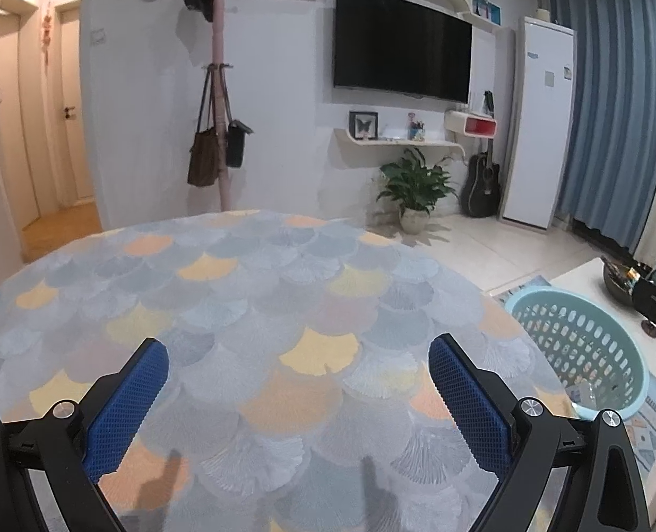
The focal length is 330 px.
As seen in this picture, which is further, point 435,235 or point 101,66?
point 435,235

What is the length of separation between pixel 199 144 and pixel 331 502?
1384 millimetres

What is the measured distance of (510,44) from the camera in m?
1.93

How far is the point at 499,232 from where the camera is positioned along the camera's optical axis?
2.25 m

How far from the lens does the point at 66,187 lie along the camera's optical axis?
232.4 cm

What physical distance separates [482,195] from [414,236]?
2.748 feet

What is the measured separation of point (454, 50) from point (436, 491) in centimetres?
236.8

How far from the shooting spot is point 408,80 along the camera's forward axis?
172.5cm

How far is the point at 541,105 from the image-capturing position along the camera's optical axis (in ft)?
6.11

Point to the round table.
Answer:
[213, 321]

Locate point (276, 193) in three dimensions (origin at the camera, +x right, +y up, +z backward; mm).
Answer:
(-290, 416, -1818)

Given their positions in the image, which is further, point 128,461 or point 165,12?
point 165,12

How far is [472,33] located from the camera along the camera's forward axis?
5.837ft

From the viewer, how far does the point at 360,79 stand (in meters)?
1.61

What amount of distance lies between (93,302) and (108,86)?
154.0 centimetres

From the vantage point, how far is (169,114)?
4.466 feet

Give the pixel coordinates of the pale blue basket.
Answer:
[580, 348]

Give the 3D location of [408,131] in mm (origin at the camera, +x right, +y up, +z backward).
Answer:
(541, 871, -1970)

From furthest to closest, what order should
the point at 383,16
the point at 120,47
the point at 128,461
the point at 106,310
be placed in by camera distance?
the point at 383,16, the point at 120,47, the point at 106,310, the point at 128,461
